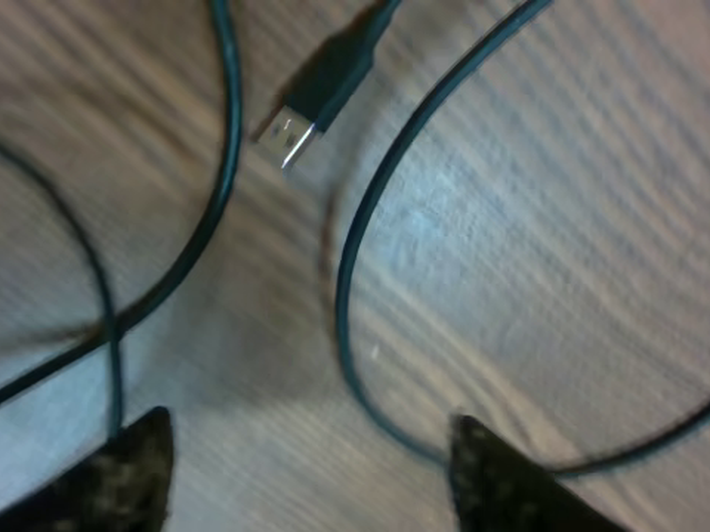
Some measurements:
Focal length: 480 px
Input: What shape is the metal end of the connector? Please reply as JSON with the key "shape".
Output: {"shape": "rectangular"}
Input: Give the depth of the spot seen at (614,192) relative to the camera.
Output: approx. 16.3 cm
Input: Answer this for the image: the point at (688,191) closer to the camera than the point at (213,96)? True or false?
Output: false
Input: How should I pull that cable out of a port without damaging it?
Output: Grip the plug, not the cord
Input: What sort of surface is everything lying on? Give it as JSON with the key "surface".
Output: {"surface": "wood-grain surface"}
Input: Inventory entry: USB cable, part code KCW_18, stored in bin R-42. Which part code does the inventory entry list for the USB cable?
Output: KCW_18
